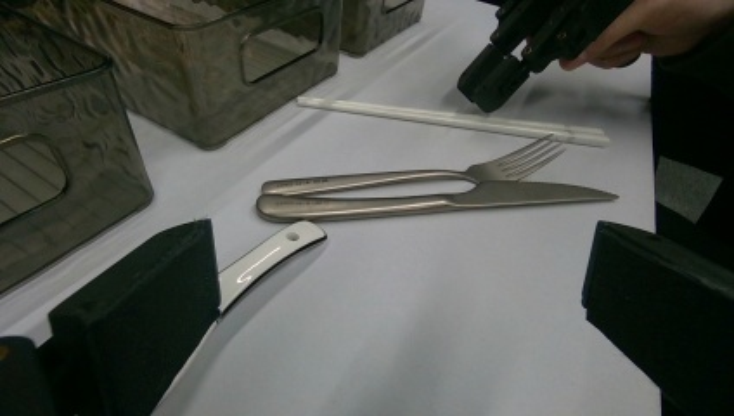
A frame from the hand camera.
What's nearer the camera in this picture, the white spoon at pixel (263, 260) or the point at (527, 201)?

the white spoon at pixel (263, 260)

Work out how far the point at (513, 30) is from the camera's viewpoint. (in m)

0.282 metres

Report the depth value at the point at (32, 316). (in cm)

15.5 centimetres

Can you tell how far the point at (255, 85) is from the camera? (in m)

0.242 metres

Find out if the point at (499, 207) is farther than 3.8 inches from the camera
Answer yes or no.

yes

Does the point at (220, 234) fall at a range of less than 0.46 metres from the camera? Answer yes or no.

yes

